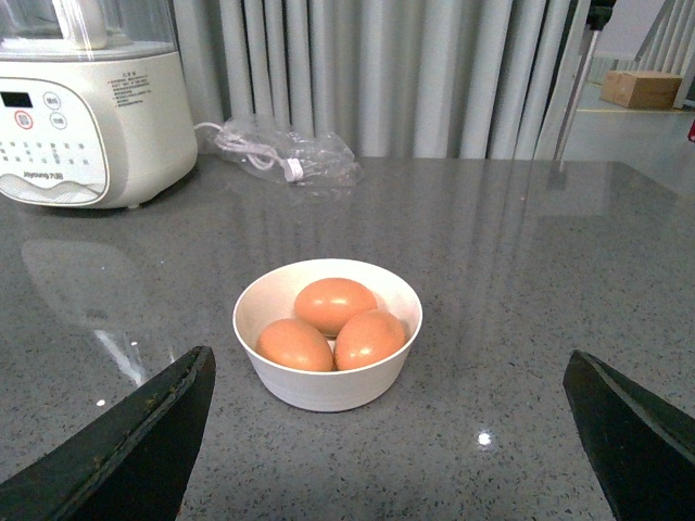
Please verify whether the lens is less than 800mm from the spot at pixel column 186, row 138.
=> Yes
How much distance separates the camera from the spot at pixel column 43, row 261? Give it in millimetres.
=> 418mm
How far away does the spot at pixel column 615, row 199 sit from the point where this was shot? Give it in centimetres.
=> 58.1cm
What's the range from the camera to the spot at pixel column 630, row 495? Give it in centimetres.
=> 8.1cm
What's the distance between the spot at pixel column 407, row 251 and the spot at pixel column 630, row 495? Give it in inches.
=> 14.4in
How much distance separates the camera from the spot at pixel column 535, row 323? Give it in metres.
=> 0.339m
